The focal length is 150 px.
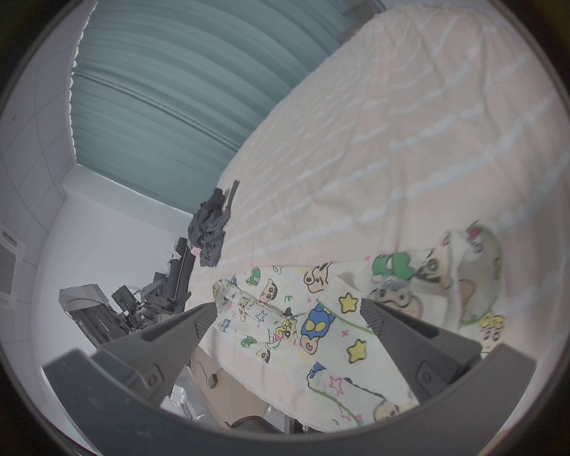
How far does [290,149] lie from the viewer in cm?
46.1

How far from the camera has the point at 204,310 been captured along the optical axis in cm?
7.6

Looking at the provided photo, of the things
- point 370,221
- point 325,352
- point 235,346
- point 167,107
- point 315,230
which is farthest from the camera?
point 167,107

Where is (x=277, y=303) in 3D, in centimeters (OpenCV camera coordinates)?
(-1.4, 13.7, 26.3)

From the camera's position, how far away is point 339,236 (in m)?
0.220

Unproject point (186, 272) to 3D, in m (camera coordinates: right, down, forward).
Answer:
(-1.506, 0.676, 2.066)

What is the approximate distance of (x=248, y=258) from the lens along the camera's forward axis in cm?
41.0

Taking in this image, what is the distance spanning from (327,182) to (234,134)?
1532mm

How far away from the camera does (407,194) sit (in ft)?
0.514

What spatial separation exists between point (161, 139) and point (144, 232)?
57.06 inches

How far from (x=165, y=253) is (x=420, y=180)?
2.869 m

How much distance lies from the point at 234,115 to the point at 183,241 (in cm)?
199.8

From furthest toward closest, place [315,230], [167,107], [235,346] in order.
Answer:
[167,107], [235,346], [315,230]

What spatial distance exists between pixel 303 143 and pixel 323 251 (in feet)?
1.085

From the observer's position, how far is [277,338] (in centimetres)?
22.2

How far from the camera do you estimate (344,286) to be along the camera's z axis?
0.168 metres

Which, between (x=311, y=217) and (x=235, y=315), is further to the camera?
(x=235, y=315)

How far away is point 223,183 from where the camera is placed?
3.851 feet

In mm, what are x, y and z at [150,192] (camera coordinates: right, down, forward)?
(-2114, -559, 1899)

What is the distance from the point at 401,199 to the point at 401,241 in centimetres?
5.3

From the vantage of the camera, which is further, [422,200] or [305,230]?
[305,230]

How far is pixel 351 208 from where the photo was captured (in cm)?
21.9

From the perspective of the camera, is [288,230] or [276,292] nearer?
[276,292]
